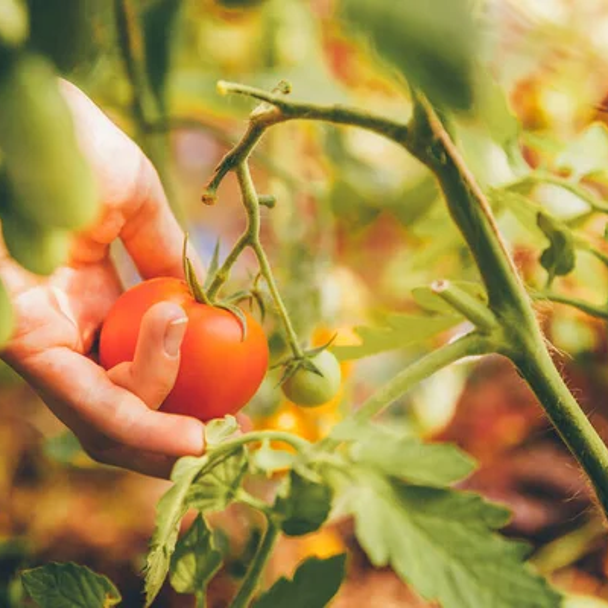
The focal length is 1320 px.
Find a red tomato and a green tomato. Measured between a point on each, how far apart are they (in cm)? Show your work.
Red tomato: pixel (201, 350), depth ≈ 52.8 cm
Green tomato: pixel (315, 382), depth ≈ 52.7 cm
Offset across the image ≈ 4.7 cm
Depth offset = 52.8 − 52.7 = 0.1 cm
Straight-line distance = √(offset across the image² + depth offset²) = √(4.7² + 0.1²) = 4.7 cm
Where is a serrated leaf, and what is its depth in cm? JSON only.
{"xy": [169, 523], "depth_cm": 47.1}
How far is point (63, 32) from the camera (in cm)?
34.7
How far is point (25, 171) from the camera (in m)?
0.34
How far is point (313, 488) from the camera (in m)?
0.52
